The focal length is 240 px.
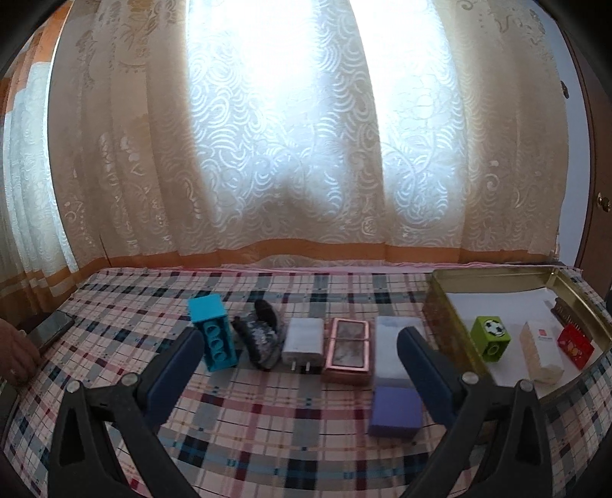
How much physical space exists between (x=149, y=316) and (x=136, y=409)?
0.944ft

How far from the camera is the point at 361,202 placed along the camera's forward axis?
323 mm

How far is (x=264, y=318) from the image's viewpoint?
0.757 ft

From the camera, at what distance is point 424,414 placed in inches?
5.66

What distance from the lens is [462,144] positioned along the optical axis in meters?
0.250

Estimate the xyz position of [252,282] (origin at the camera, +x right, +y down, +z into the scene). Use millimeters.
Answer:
(-72, 31, 351)

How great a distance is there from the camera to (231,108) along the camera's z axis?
0.274 m

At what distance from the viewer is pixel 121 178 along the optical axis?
0.325 meters

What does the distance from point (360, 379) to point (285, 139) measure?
0.330 m

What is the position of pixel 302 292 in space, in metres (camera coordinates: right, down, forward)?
(0.004, 0.041, 0.321)

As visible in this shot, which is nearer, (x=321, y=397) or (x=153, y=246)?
(x=321, y=397)

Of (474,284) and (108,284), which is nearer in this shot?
(474,284)

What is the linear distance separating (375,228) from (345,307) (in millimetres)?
139

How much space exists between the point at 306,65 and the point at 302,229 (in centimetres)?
26.1

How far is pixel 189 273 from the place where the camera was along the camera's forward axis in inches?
15.05

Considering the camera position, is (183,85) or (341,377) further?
(183,85)

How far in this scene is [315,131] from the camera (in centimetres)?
28.9
